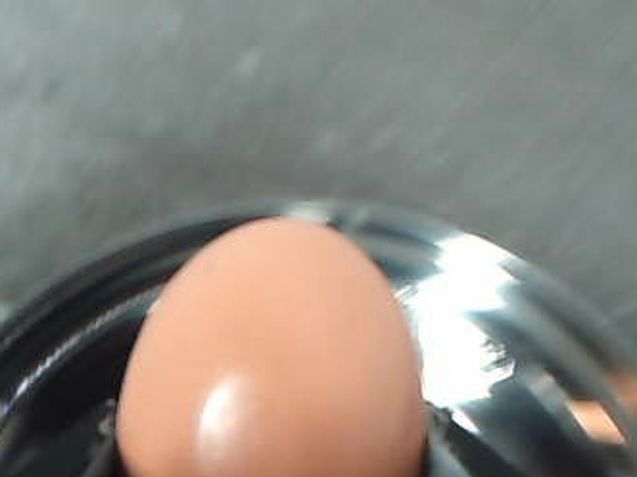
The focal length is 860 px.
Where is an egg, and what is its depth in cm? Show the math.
Position in the image: (269, 424)
Edges: (127, 473), (419, 389)
Apparent size = sqrt((419 - 127)^2 + (473 - 389)^2) = 304 px
Actual size ≈ 3.9 cm
Depth = focal length * actual size / apparent size = 860 * 3.9 / 304 = 11.0 cm
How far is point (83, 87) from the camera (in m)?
0.515
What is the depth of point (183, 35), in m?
0.529
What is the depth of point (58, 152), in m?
0.491
